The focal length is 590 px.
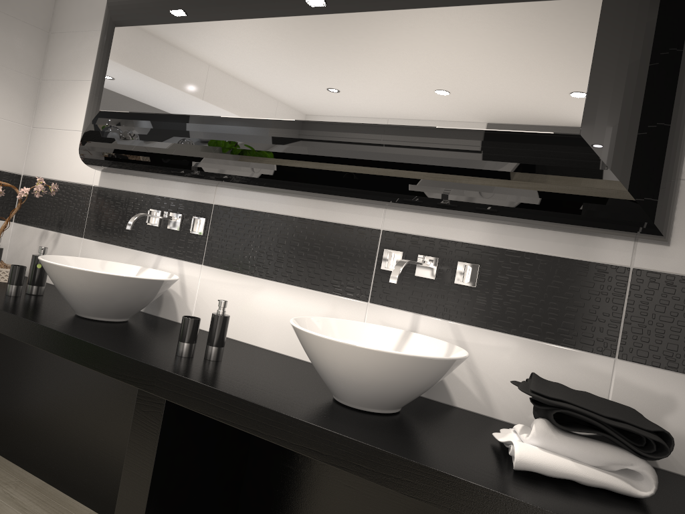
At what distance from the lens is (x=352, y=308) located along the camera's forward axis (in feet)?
7.39

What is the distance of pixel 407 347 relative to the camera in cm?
204

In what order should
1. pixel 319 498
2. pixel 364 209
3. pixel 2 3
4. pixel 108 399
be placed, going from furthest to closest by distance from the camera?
pixel 2 3
pixel 108 399
pixel 364 209
pixel 319 498

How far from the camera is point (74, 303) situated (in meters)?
2.35

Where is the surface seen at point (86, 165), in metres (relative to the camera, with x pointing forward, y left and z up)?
(3.15, 1.36, 0.38)

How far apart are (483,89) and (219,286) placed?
1.41 meters

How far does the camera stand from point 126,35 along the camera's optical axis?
8.84 feet

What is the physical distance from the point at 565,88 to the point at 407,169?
0.53 meters

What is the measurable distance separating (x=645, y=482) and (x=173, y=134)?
206 centimetres

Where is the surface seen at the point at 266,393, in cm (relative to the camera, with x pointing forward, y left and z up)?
(175, 22, -46)

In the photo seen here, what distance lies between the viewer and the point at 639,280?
1779 mm

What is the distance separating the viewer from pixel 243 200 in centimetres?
258

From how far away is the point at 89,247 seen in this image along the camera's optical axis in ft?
10.1

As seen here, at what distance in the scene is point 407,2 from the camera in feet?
6.52

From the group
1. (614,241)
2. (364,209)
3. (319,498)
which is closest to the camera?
(614,241)

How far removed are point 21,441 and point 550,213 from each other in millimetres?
2661

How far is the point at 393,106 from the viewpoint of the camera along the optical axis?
1.97 m

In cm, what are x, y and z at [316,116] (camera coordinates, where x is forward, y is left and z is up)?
(212, 9, 43)

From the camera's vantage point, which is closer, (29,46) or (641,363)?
(641,363)

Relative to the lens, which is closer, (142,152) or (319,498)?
(319,498)

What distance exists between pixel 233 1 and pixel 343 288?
1.24 m

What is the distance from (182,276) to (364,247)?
95 centimetres
